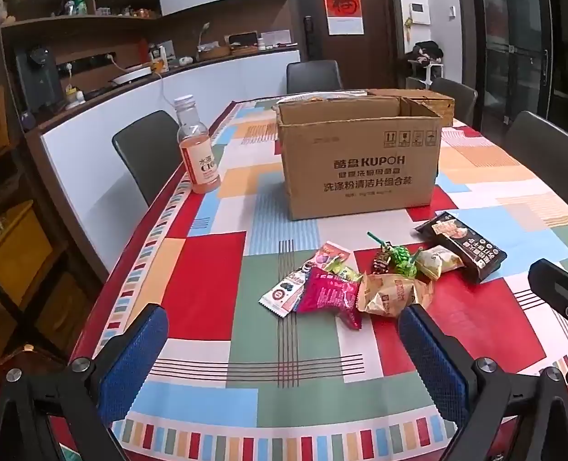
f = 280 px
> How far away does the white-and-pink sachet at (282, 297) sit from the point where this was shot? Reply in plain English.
Estimated at 30.0 cm.
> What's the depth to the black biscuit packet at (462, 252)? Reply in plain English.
The depth is 29.0 cm.
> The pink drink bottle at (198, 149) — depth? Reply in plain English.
I'd say 49.0 cm.
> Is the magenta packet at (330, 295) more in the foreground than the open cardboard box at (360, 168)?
yes
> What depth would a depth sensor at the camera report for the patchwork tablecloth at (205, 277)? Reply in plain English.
Its depth is about 35.3 cm.
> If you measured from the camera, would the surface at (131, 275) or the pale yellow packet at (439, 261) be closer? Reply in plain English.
The nearer one is the pale yellow packet at (439, 261).
